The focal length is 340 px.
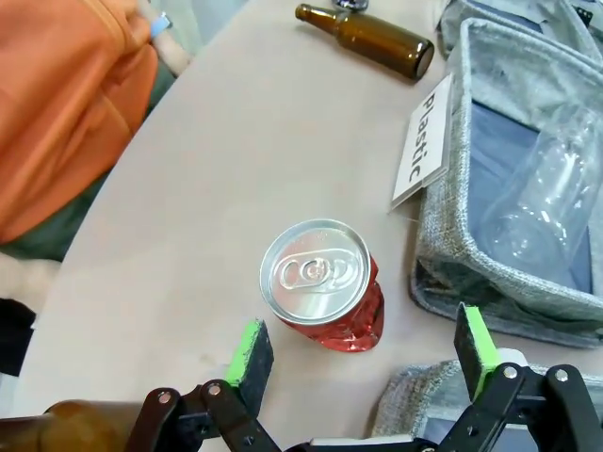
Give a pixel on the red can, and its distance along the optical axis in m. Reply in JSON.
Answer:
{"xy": [320, 297], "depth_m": 0.143}

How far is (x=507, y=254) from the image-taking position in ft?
0.858

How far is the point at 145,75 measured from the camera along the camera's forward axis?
1.208ft

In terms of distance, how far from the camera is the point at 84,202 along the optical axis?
1.205 ft

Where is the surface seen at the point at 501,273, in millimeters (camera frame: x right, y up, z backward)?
(107, -23, -160)

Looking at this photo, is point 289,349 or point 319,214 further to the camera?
point 319,214

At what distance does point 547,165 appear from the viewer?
0.991ft

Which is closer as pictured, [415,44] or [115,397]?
[115,397]

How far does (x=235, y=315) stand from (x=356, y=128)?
0.716 feet

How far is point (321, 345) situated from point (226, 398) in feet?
0.546

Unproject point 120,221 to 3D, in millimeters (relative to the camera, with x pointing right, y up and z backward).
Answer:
(-180, 9, -306)

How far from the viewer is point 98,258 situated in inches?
11.39

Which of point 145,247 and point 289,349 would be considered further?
point 145,247

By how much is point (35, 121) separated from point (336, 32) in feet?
1.187

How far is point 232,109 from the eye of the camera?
0.360 metres

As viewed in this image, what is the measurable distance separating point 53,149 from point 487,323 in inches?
17.62

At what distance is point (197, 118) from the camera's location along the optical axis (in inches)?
14.13

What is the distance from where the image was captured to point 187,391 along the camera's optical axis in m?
0.234
